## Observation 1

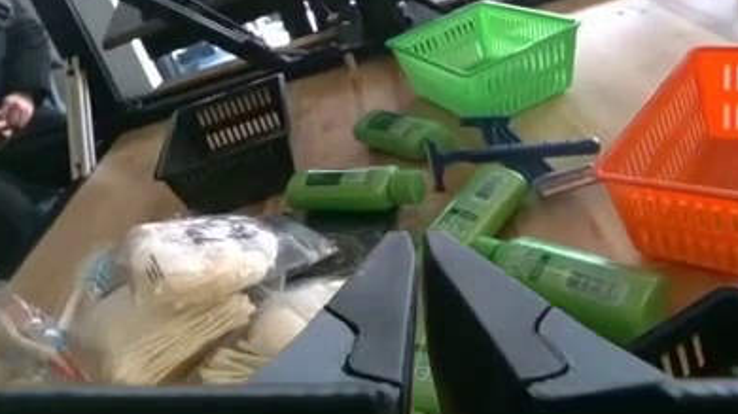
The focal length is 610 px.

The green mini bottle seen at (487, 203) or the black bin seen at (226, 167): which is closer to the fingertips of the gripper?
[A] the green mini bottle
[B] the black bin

[A] the green mini bottle

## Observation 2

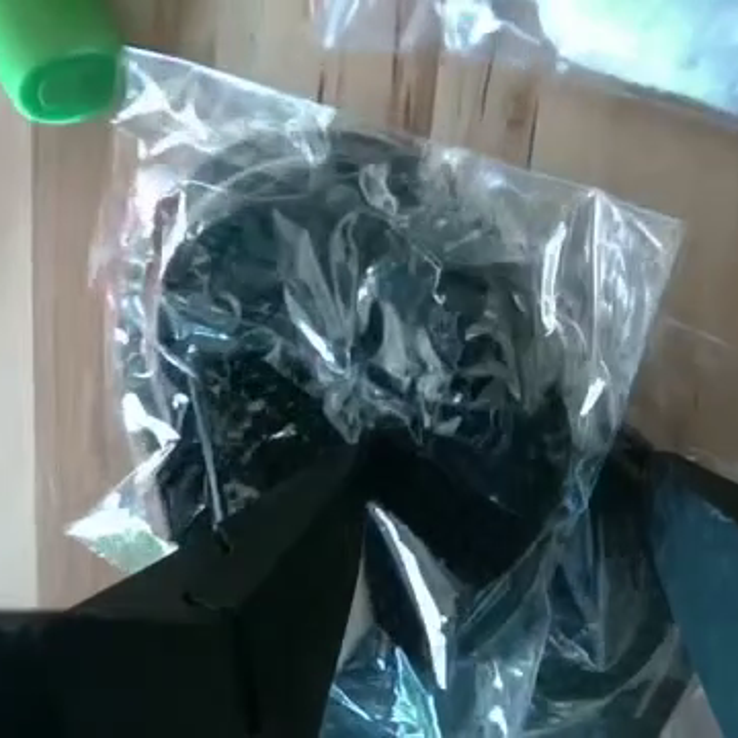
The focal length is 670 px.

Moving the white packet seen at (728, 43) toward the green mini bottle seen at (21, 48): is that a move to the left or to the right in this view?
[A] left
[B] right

[A] left

